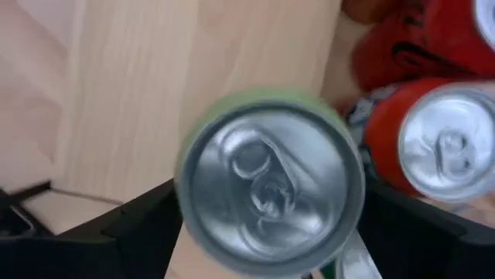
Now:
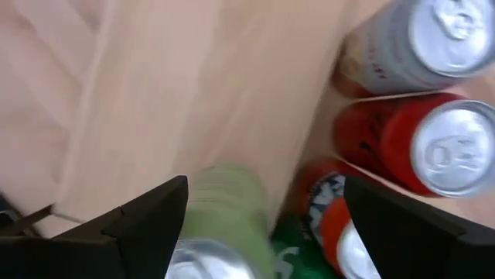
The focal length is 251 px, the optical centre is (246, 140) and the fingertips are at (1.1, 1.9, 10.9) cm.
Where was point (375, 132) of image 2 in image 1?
[412, 22]
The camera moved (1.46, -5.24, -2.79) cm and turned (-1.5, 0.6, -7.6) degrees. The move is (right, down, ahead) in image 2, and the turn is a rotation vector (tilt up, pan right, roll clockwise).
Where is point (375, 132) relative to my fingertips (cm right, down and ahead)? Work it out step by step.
In image 1: (412, 22)
Lens distortion: small
With the camera's turn undone = (412, 22) rotated by (1.5, -0.6, 7.6) degrees = (425, 38)
Parallax in y = 38 − 132 = -94 px
Pixels from centre = 38 − 140 = -102 px
Depth = (focal length × move down − pixels from centre × move ahead) / parallax = (251 × (-5.24) − (-102) × (-2.79)) / (-94) = (-1315.24 − 284.58) / (-94) = -1599.82 / (-94) = 17.0 cm
Right of the camera = (x − centre x) × depth / focal length = (375 − 246) × 17.0 / 251 = 8.7 cm
Down from the camera = (y − centre y) × depth / focal length = (132 − 140) × 17.0 / 251 = -0.5 cm
From the fingertips = (right, down, depth) − fingertips = (8.7, -0.5, 17.0) − (1.1, 1.9, 10.9) = (7.6, -2.4, 6.1) cm
Is that point where the fingertips would close? no
